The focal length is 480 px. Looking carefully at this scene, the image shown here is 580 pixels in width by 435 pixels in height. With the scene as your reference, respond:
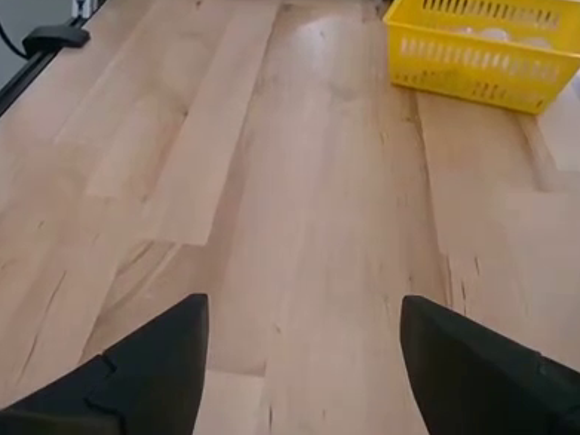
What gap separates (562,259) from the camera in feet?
0.952

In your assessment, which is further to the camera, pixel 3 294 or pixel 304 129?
pixel 304 129

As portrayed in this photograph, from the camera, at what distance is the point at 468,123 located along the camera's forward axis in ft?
1.269

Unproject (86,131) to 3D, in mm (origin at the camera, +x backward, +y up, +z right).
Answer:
(-362, 66, -155)

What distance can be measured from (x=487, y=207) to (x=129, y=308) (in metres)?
0.231

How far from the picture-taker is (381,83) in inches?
16.72

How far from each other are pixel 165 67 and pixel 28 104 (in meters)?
0.120

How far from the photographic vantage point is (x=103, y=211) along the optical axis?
302 millimetres

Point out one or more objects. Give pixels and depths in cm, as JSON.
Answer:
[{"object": "yellow basket", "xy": [487, 42], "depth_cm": 36.8}]

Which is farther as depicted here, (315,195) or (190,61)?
(190,61)

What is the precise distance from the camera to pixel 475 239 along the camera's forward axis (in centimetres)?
29.8

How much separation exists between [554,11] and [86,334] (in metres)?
0.451

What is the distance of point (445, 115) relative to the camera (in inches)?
15.52

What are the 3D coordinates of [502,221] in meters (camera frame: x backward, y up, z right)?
(-0.310, -0.003, 0.134)

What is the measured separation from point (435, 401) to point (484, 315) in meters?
0.186

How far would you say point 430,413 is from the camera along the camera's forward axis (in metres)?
0.092

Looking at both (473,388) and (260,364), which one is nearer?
(473,388)

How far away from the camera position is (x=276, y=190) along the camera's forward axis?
0.322 m
